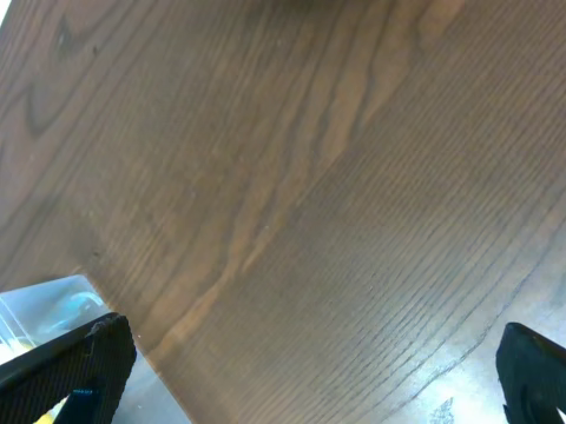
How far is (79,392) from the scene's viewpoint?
0.266ft

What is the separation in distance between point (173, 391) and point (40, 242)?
0.21 meters

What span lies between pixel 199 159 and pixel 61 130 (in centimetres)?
15.6

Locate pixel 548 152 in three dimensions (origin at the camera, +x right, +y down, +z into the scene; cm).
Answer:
(16.9, -3.8, 23.0)

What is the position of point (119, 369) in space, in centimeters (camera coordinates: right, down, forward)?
(-3.9, 3.8, 9.5)

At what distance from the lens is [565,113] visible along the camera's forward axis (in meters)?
0.22

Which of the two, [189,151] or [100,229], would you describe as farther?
[100,229]

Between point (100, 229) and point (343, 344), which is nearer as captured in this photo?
point (343, 344)

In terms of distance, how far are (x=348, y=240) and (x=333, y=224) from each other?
0.67 inches

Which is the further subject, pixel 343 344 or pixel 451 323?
pixel 343 344

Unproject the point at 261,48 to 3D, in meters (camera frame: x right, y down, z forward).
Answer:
(-0.016, -0.125, 0.294)

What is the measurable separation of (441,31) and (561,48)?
0.07 meters

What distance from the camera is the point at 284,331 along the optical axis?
1.046 feet

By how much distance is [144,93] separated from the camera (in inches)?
13.40

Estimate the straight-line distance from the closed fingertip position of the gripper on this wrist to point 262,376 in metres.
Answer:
0.26

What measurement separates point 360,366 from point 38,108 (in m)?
0.39

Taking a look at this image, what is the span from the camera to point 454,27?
0.24 meters

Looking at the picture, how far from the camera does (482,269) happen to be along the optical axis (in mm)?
254

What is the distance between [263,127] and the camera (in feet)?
0.99

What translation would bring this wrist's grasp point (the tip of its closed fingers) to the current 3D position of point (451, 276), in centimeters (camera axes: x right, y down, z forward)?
(11.2, 1.1, 16.8)

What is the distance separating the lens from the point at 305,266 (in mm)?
304

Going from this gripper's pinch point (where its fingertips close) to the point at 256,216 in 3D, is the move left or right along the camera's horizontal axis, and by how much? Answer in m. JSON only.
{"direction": "left", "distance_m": 0.028}

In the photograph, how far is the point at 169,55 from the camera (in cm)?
32.6

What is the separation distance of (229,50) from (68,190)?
0.21m

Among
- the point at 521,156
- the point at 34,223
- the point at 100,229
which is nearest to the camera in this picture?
the point at 521,156

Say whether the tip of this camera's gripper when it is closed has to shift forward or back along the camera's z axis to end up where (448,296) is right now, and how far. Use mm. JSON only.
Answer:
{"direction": "forward", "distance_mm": 170}

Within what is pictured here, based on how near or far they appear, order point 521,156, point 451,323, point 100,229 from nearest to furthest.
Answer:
point 521,156, point 451,323, point 100,229
